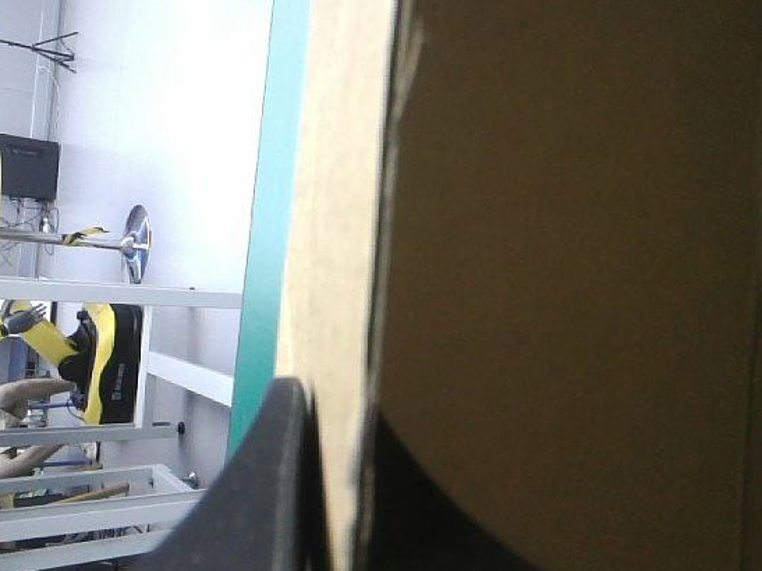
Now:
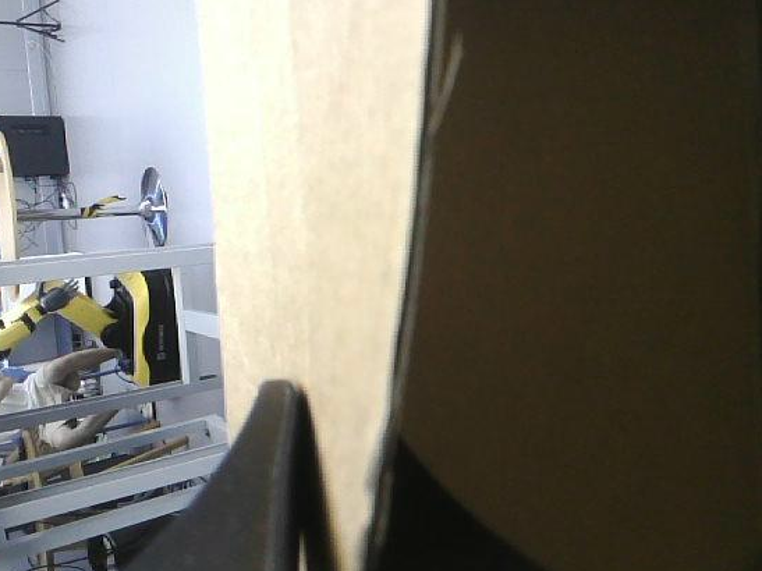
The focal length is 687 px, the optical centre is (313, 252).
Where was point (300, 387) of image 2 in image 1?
moved
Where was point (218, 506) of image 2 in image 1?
on the gripper
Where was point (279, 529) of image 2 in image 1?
on the gripper
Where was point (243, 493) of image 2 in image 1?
on the gripper
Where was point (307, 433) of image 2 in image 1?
on the gripper
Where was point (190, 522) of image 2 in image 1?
on the gripper
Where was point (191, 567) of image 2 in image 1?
on the gripper
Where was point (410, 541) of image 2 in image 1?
on the gripper
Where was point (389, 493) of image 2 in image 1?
on the gripper
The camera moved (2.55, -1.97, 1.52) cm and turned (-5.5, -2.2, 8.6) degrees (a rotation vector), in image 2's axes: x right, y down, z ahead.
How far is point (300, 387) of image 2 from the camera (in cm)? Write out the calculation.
In image 1: it moved, so can't triangulate
Estimated depth ≈ 10.7 cm
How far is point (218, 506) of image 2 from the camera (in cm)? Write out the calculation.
In image 1: it moves with the camera, so can't triangulate
Estimated depth ≈ 7.9 cm
